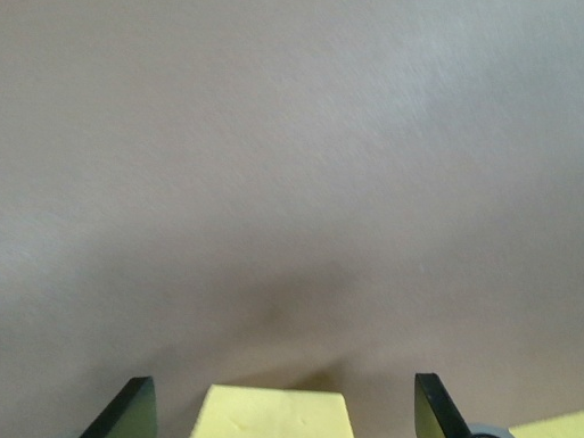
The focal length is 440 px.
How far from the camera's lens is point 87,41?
0.634 feet

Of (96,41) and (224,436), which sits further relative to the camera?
(96,41)

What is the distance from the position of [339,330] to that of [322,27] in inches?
5.36

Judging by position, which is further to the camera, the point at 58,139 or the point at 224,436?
the point at 58,139

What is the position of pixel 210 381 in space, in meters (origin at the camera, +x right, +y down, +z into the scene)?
(-0.038, 0.076, 0.206)

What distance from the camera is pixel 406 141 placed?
19.6 cm

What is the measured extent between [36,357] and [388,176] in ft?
0.59

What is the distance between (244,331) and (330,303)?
0.04 metres

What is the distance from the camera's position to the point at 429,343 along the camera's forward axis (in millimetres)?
203

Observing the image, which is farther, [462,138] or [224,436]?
[462,138]

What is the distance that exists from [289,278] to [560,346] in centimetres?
13.4

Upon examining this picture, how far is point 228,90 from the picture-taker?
194mm

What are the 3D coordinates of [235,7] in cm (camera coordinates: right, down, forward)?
(-2.4, -9.1, 19.2)

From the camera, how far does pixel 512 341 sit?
0.666ft

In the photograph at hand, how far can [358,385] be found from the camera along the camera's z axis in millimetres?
205

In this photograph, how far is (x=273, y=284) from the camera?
0.661 feet

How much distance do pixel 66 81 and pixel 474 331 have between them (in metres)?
0.21

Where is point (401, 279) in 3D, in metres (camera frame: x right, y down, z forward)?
(0.050, 0.028, 0.201)

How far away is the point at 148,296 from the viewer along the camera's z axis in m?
0.20

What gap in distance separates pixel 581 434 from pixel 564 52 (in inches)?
6.92

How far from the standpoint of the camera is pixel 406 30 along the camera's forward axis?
0.19m
